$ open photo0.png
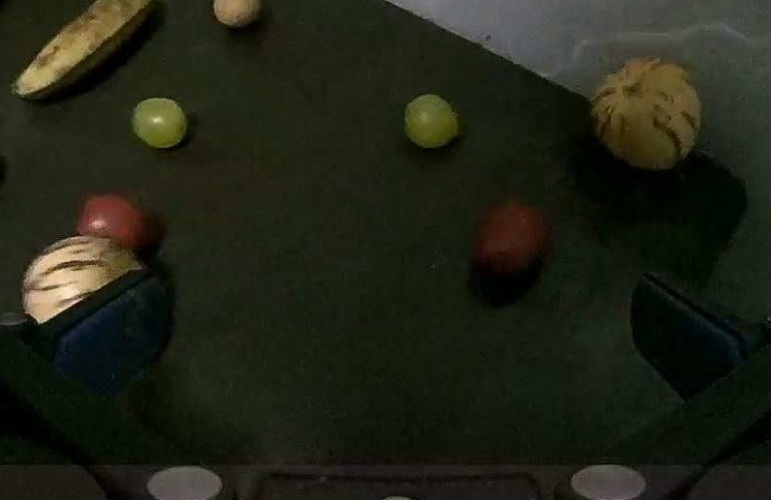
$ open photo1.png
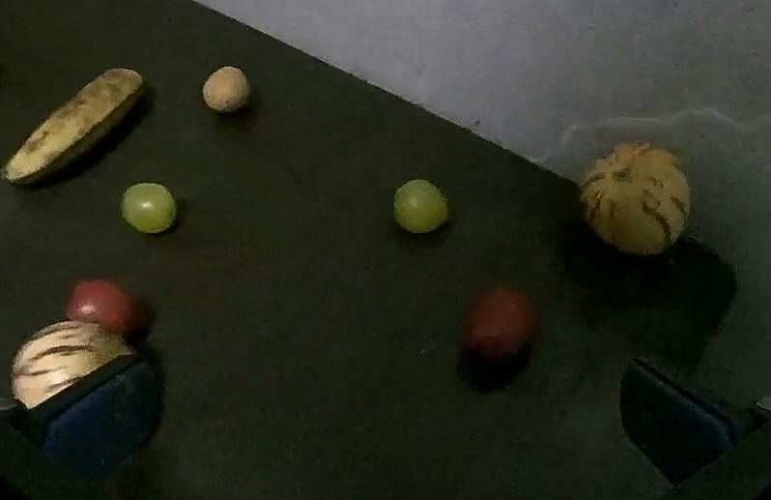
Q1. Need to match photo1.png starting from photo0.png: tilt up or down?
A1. Up.

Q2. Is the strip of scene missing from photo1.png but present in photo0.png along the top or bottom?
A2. Bottom.

